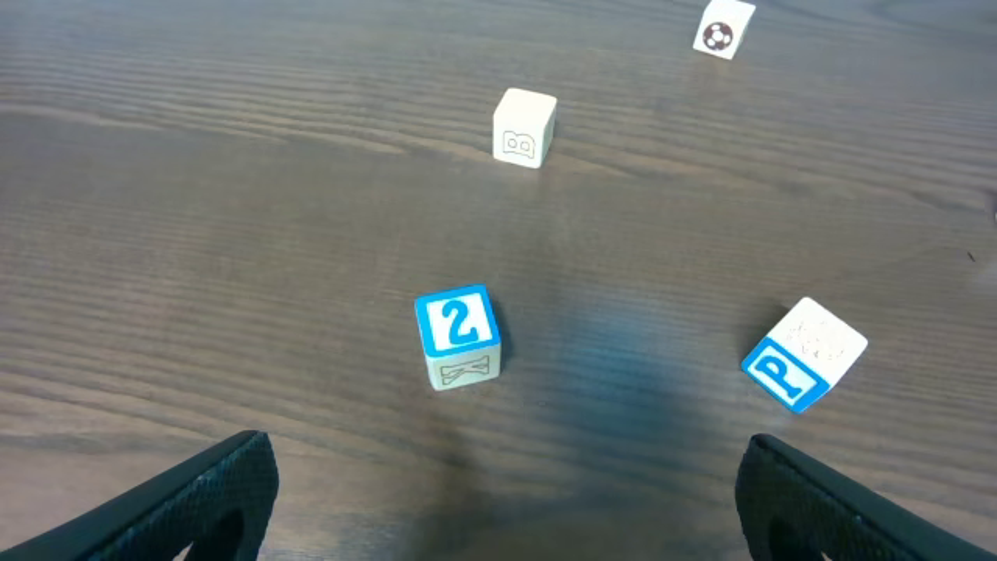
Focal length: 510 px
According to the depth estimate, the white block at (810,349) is 20cm from the camera.
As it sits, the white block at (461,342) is 3cm tall.
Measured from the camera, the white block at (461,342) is 20cm away.
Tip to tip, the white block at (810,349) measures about 4cm.
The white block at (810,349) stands 3cm high.
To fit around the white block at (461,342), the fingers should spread 3cm.
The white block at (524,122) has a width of 3cm.
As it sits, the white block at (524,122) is 3cm tall.
